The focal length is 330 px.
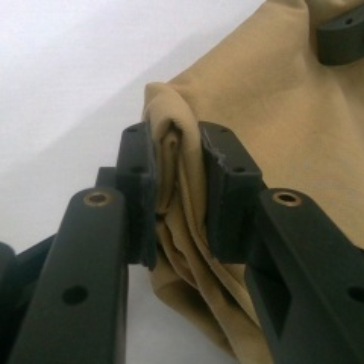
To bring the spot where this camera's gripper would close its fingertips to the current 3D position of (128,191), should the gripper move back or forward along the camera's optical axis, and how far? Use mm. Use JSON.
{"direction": "back", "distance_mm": 24}

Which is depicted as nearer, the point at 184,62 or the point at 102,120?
the point at 102,120

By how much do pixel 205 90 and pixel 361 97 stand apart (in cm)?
9.9

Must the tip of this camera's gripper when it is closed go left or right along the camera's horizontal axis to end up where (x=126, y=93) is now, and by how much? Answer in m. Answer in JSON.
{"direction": "left", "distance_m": 0.027}

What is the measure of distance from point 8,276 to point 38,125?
0.12m

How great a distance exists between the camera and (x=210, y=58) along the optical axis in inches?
5.01

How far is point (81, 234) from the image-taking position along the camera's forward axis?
64mm

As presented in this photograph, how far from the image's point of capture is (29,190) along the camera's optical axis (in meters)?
0.15

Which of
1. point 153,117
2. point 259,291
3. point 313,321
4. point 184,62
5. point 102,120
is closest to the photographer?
point 313,321

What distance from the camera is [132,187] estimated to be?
84 mm

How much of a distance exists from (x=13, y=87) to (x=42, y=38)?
0.04 meters

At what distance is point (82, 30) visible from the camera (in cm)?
20.4

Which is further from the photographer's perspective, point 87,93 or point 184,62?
point 184,62

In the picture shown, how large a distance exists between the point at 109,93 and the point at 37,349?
0.17m

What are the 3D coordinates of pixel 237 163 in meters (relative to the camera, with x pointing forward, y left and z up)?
(0.086, -0.014, 0.005)

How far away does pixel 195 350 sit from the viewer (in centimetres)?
13.7

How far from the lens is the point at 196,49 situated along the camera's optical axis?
22.4 cm

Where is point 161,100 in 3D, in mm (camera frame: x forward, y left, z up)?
(106, 7, 26)

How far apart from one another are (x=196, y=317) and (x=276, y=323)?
0.219 feet

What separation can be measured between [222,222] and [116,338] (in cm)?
4.7

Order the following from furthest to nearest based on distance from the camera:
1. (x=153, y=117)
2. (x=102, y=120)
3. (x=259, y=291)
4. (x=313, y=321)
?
(x=102, y=120), (x=153, y=117), (x=259, y=291), (x=313, y=321)

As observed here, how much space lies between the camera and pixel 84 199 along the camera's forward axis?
0.08 meters

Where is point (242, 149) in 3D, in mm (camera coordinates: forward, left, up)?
(93, -16, 9)

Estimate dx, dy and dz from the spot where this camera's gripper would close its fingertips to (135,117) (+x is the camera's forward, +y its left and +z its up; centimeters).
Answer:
(7.7, 2.1, 3.2)

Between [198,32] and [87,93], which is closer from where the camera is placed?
[87,93]

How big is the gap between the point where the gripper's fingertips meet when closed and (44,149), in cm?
8.4

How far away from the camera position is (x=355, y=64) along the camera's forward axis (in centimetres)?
17.4
